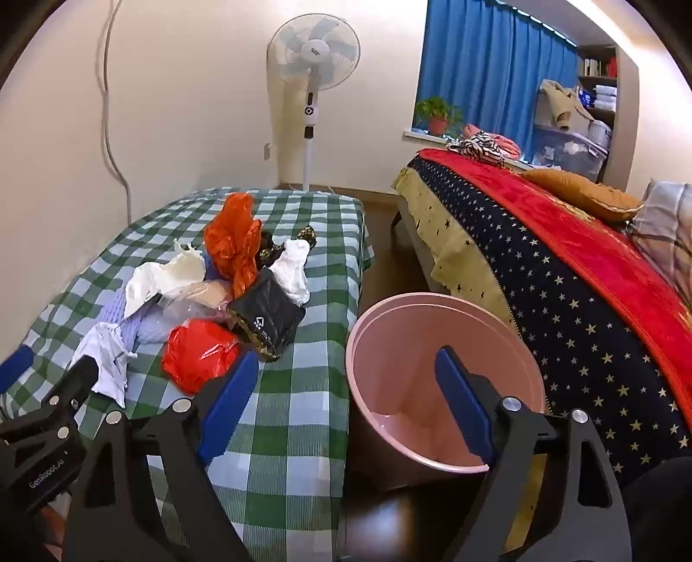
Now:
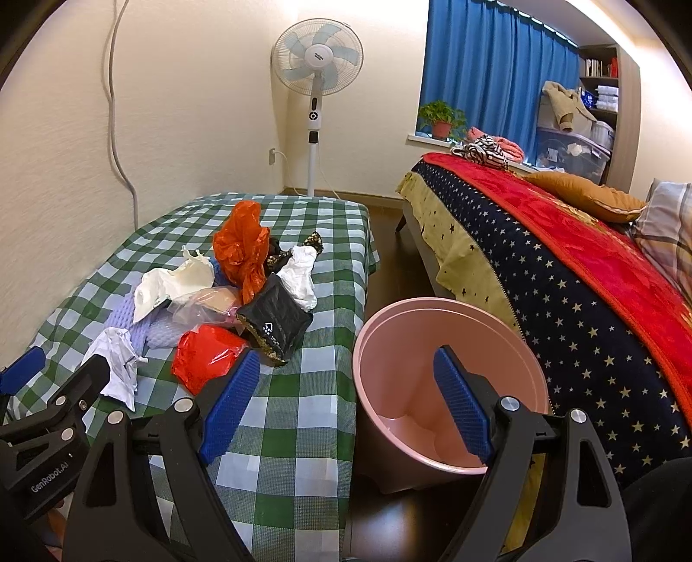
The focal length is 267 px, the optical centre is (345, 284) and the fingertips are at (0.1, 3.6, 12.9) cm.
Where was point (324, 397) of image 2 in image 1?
[316, 393]
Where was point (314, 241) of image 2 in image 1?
[307, 235]
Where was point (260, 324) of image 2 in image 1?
[251, 318]
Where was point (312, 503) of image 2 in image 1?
[305, 502]
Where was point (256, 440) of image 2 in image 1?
[247, 438]
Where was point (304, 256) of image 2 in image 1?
[297, 250]
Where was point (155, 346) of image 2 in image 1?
[146, 342]
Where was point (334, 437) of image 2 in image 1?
[327, 434]
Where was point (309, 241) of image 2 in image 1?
[302, 235]
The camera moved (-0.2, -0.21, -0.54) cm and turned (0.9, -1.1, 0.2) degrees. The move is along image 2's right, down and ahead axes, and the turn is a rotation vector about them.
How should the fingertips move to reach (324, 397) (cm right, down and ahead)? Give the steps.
Match in image 1: (316, 393)
Lens distortion: small
With the camera's turn undone = (316, 393) rotated by (-0.9, 1.1, -0.2) degrees = (321, 398)
Parallax in x = 321 - 324 = -3 px, too small to triangulate
Depth ≈ 21.4 cm
Right of the camera ≈ -1.8 cm
Down from the camera ≈ 9.7 cm
From the fingertips = (right, down, depth) - fingertips = (-1.8, 9.7, 21.4) - (0.1, 3.6, 12.9) = (-1.9, 6.1, 8.5) cm
Would the fingertips close on that exact spot? no
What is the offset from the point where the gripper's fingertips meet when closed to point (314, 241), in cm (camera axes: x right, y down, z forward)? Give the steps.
Match in image 1: (307, 235)
Lens distortion: small
With the camera's turn undone = (307, 235) rotated by (-0.9, 1.1, -0.2) degrees = (312, 240)
Parallax in x = 312 - 314 = -2 px, too small to triangulate
Depth ≈ 37.3 cm
Right of the camera = (x - centre x) * depth / focal length = (314 - 345) * 37.3 / 267 = -4.3 cm
Down from the camera = (y - centre y) * depth / focal length = (241 - 284) * 37.3 / 267 = -6.0 cm
From the fingertips = (right, down, depth) - fingertips = (-4.3, -6.0, 37.3) - (0.1, 3.6, 12.9) = (-4.4, -9.6, 24.4) cm
Would the fingertips close on that exact spot? no
